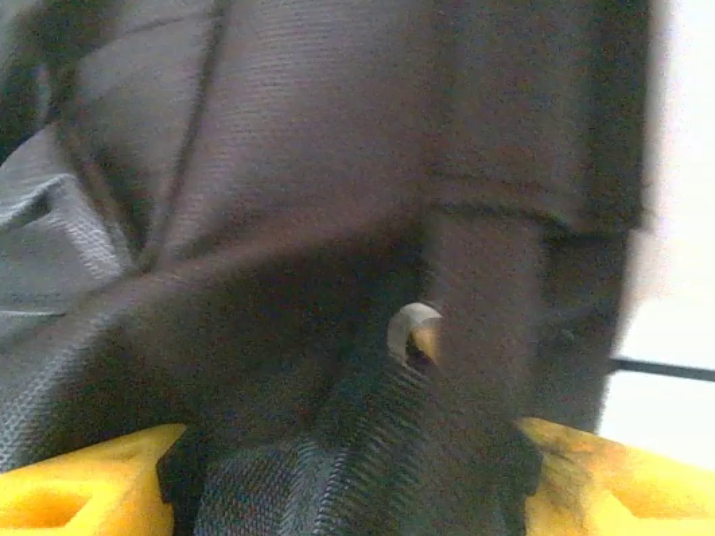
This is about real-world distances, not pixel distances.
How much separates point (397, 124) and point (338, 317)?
4.1 centimetres

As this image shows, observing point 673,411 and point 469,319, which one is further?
point 673,411

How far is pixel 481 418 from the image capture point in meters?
0.092

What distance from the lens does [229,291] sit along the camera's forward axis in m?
0.100

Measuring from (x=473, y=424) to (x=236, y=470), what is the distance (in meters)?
0.047

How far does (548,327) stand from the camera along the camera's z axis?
0.385 feet

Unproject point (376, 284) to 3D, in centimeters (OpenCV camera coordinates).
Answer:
(0.4, 0.3, 10.8)

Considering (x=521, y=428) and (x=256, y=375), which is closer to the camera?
(x=521, y=428)

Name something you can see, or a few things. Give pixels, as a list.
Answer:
- small pale ring [414,325]

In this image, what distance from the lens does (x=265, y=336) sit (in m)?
0.106

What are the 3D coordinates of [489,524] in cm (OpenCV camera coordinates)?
(2.2, 4.3, 9.1)

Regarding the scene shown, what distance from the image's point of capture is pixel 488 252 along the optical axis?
3.89 inches

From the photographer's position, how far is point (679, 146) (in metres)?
0.118

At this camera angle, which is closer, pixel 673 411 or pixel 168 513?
pixel 168 513

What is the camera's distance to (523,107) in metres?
0.104

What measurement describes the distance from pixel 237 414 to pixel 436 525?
4.2 centimetres

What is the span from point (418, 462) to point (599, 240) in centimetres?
6.4

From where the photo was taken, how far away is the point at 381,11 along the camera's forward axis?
0.109 meters
